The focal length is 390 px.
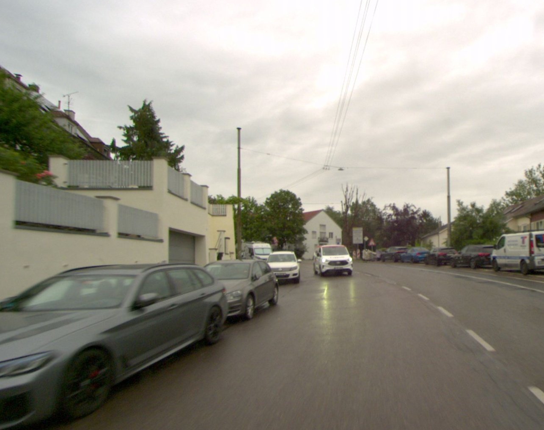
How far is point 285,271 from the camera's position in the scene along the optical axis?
19.4m

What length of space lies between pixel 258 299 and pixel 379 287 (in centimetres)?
718

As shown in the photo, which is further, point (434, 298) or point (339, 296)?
point (339, 296)

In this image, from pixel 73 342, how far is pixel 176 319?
177 cm

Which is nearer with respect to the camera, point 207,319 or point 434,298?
point 207,319

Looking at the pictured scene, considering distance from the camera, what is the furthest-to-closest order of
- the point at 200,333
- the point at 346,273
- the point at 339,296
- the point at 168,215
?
the point at 346,273 → the point at 168,215 → the point at 339,296 → the point at 200,333

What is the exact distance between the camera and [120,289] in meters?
5.83

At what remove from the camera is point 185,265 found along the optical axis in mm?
17526

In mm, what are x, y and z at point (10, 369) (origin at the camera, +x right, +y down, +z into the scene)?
(-2125, 1354, 3958)

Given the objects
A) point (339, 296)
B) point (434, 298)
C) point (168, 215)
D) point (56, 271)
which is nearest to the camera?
point (56, 271)

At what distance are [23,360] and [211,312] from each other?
3.22 m

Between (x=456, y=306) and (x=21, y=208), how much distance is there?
9.70m

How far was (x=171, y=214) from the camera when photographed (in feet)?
49.5

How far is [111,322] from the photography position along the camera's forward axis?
17.1 ft

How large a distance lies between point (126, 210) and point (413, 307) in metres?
8.54

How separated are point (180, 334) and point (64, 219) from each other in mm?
5385

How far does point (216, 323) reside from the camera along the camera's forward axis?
24.4ft

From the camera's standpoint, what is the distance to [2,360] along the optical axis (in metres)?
4.17

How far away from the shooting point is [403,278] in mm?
18218

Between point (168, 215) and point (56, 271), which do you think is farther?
point (168, 215)

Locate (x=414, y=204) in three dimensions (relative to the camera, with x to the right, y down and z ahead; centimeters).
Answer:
(2576, -211, 6590)

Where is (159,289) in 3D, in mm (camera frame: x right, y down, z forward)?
(-1512, 1105, 6170)

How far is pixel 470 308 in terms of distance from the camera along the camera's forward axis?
8617mm
